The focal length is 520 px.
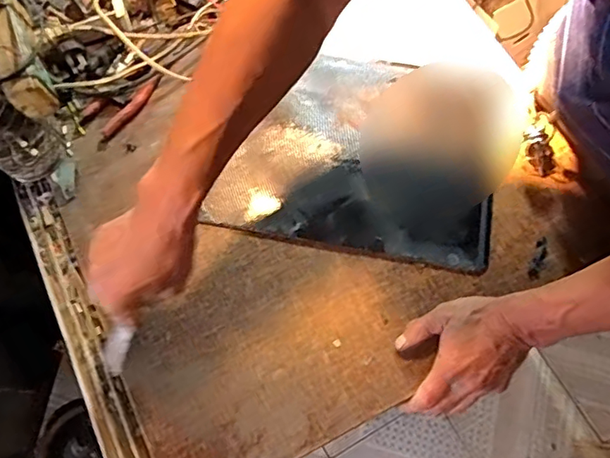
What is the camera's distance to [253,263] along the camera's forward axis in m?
0.58

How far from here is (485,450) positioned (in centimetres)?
125.7

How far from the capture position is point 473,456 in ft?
4.12

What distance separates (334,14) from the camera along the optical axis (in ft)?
1.38

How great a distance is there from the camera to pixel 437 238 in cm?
59.5

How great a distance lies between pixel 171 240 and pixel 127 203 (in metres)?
0.23

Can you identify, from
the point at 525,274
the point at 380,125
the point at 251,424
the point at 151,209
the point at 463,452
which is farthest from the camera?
the point at 463,452

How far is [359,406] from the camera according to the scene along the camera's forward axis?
1.732 ft

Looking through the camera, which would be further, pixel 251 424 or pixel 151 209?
pixel 251 424

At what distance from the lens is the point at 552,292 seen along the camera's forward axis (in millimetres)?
484

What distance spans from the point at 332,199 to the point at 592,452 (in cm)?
108.8

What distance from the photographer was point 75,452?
3.501 ft

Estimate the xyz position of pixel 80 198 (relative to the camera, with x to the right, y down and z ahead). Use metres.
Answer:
(-0.261, -0.036, 0.605)

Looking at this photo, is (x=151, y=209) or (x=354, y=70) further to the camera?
(x=354, y=70)

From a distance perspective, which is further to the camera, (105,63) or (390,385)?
(105,63)

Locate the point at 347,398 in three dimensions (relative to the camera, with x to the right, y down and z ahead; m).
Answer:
(0.043, 0.173, 0.530)

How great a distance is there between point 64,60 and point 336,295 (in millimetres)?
449

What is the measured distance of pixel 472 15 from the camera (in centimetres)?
133.4

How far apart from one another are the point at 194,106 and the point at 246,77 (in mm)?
45

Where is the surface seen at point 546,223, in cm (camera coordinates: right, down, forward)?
(27.9, -0.6, 60.1)

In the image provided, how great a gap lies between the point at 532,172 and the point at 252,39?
15.91 inches

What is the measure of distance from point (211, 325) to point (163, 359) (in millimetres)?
59

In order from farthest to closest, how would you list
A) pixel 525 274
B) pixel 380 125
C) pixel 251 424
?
pixel 380 125 → pixel 525 274 → pixel 251 424
